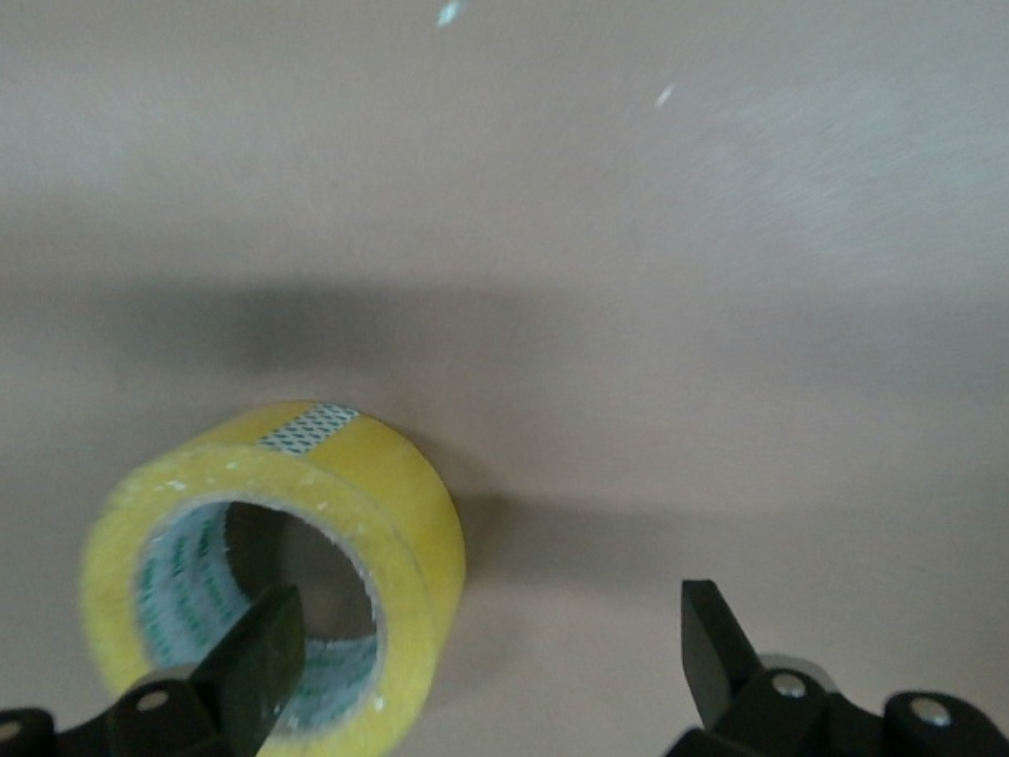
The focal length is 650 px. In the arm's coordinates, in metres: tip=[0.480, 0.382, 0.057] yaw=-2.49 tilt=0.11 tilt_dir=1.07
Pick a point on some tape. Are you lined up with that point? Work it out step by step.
Tape: pixel (162, 594)
Spot straight below the gripper: (517, 514)
Offset right in the picture ≈ -0.102 m
Offset up in the picture ≈ -0.013 m
Picture right, in the arm's axes = (cos(yaw), sin(yaw)) = (cos(-2.49), sin(-2.49)) = (-0.795, -0.606)
Picture up, in the arm's axes = (-sin(yaw), cos(yaw)) = (0.606, -0.795)
Move = offset right × picture right + offset up × picture up = -0.102 × (-0.795, -0.606) + (-0.013) × (0.606, -0.795) = (0.073, 0.072) m
Target = tip + move = (0.480, 0.382) + (0.073, 0.072) = (0.553, 0.454) m
Length of the move = √(0.073² + 0.072²) = 0.103 m
Lined up (within 0.02 m)? 0.103 ≥ 0.02, so no
